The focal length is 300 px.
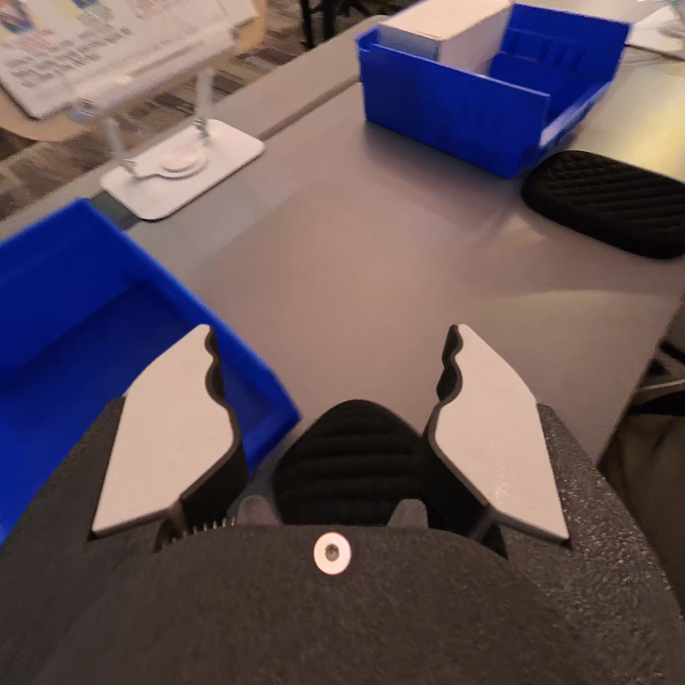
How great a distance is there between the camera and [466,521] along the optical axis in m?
0.065

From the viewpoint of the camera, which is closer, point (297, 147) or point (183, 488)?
point (183, 488)

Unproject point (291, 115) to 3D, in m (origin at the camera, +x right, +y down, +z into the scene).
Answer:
(-0.091, -0.401, 0.530)

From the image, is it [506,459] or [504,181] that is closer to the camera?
[506,459]

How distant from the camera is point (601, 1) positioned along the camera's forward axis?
2.398 ft

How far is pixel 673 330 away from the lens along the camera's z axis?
0.416m

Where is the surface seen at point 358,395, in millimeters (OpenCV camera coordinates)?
(14, 50, 287)

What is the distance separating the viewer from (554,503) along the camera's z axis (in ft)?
0.204

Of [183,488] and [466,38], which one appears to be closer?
[183,488]

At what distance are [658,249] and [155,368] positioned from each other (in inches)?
18.78

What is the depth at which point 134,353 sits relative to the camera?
321 mm

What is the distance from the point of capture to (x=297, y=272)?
1.186 feet

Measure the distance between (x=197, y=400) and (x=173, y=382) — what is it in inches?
0.48

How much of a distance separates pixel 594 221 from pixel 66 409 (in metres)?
0.599

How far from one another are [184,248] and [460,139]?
40.2 centimetres

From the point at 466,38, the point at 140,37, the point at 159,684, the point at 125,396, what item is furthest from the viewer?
the point at 466,38

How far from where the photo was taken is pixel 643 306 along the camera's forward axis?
314 millimetres

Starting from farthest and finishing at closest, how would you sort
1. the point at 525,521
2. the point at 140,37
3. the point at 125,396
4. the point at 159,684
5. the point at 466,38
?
the point at 466,38 > the point at 140,37 > the point at 125,396 > the point at 525,521 > the point at 159,684

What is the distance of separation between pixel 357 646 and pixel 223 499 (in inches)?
1.64

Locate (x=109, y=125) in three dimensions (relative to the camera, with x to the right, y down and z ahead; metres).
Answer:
(-0.282, -0.261, 0.357)

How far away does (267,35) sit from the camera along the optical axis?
247.0 centimetres

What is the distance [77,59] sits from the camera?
0.928 feet

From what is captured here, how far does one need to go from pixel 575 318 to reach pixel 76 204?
0.505 metres
